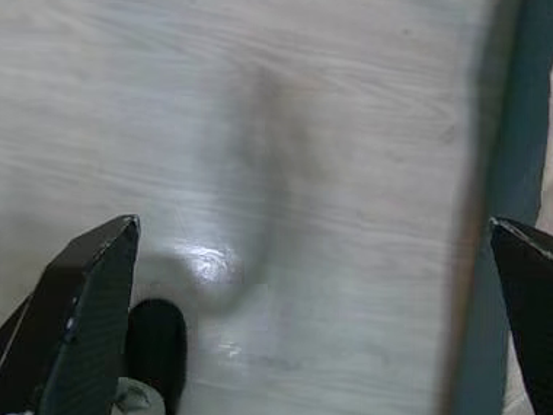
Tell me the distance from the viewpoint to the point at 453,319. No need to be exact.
about 0.68 metres
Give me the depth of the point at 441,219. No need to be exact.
about 0.68 metres
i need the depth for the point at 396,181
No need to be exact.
about 0.67 metres
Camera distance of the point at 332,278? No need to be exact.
about 0.67 metres
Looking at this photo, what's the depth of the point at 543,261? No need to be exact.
about 0.09 metres
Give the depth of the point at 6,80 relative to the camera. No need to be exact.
about 0.64 metres
